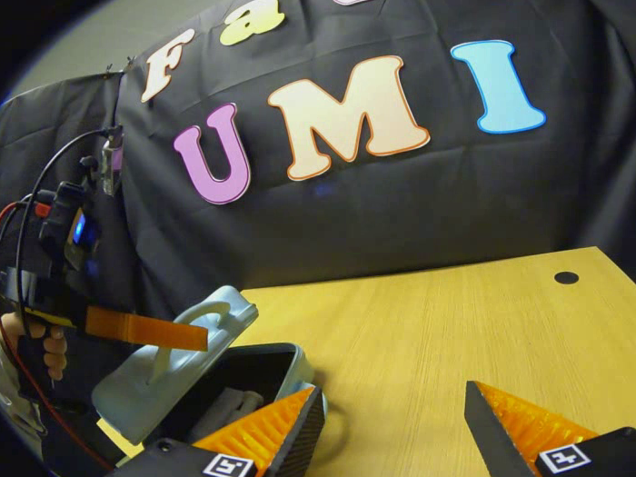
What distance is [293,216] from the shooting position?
824mm

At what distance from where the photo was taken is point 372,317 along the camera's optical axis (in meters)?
0.608

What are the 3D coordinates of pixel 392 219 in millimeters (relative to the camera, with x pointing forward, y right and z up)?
(731, 188, 57)

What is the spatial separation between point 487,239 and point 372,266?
0.328 m

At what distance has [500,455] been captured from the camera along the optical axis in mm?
61

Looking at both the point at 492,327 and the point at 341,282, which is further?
the point at 341,282

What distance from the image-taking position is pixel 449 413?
0.970 ft

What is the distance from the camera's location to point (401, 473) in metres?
0.228

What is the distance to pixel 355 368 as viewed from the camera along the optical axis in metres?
0.463

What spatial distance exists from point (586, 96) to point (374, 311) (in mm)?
865

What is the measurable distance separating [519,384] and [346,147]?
0.690m

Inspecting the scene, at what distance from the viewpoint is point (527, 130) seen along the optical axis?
530mm

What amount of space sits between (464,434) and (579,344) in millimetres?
256

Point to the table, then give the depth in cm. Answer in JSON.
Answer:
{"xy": [445, 359], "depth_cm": 40.4}

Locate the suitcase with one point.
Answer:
[172,370]

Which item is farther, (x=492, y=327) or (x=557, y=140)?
(x=557, y=140)

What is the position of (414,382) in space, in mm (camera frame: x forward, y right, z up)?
(379, 140, -253)

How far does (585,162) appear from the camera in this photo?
0.488 metres

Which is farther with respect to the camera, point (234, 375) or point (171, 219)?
point (171, 219)
